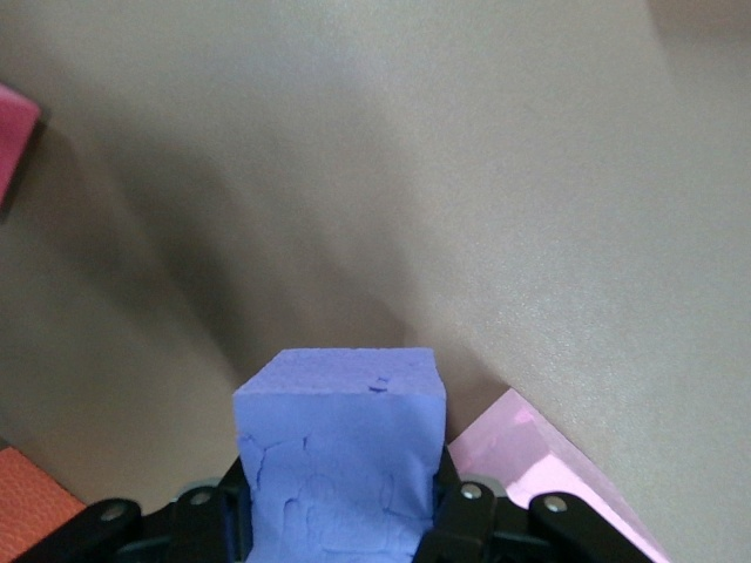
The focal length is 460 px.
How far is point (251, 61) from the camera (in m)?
0.19
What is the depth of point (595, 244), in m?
0.19
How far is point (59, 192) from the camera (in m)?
0.20
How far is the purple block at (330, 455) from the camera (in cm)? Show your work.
Actual span ≈ 5.3 cm
Opposite edges: (241, 455), (439, 455)
Span in the image = 439 - 241 = 198 px
Depth = focal length · actual span / span in the image = 460 · 5.3 / 198 = 12.3 cm
